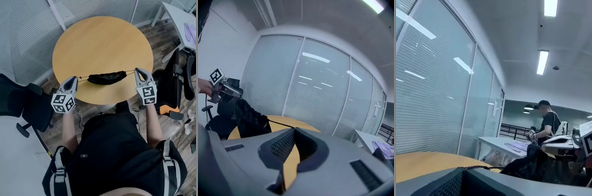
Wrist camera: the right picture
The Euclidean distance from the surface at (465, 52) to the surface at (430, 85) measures 819 mm.
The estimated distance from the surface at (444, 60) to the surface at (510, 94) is 3966 mm.
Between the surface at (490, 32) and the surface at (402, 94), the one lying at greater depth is the surface at (490, 32).
